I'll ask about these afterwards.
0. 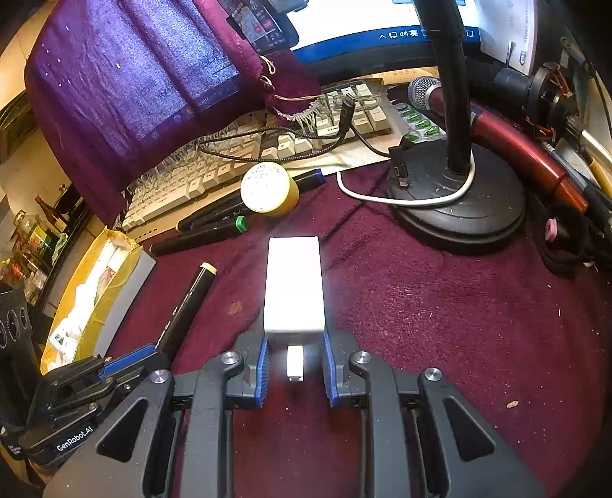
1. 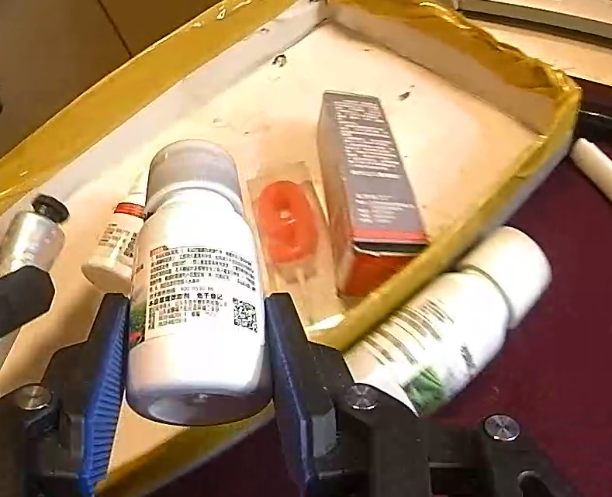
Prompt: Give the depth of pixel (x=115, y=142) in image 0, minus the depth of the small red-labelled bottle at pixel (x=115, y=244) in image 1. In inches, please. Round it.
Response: 4 inches

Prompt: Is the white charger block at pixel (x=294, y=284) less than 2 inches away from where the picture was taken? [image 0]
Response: No

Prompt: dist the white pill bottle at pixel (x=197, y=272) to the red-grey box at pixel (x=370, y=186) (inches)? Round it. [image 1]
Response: 3 inches

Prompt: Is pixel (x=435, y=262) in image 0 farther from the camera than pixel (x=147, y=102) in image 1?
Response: No

